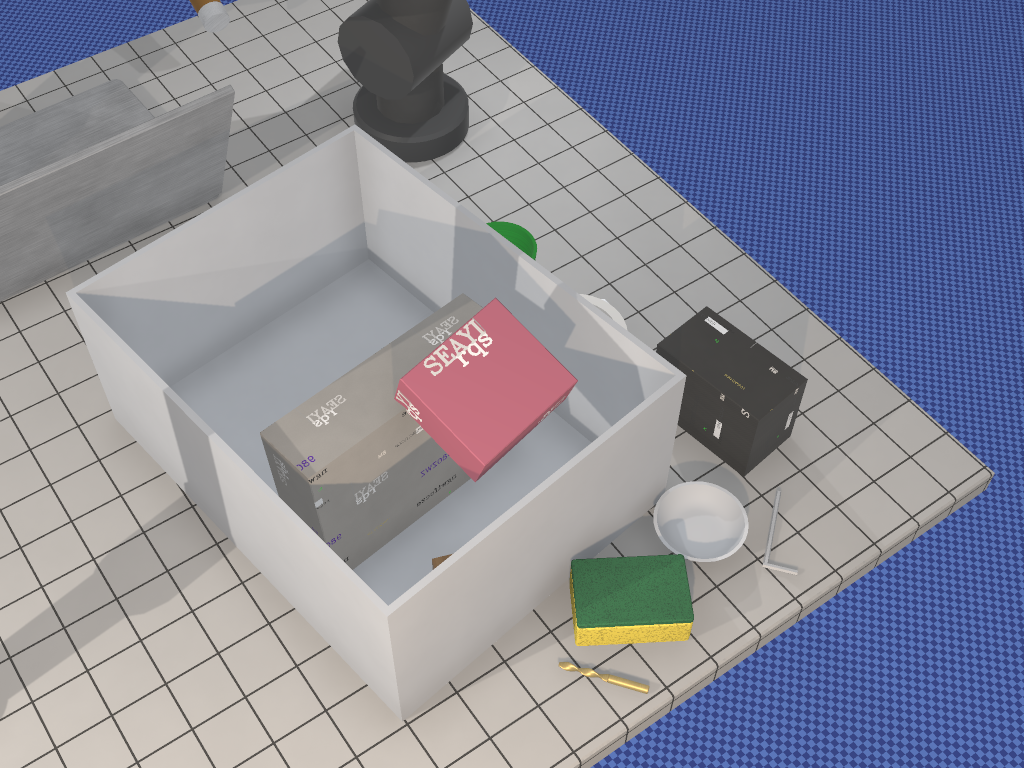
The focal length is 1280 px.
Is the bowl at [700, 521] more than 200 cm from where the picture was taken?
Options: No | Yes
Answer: No
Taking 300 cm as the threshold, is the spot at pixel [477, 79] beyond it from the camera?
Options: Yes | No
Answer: No
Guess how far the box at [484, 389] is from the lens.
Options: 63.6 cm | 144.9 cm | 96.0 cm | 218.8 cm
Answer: 96.0 cm
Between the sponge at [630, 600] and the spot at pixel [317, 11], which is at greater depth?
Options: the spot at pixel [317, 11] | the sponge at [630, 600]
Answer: the spot at pixel [317, 11]
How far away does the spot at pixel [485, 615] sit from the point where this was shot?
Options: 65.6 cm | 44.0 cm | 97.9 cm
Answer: 97.9 cm
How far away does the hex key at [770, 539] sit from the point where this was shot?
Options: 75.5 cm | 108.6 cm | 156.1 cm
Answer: 108.6 cm
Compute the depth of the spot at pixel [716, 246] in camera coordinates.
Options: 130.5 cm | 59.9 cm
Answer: 130.5 cm
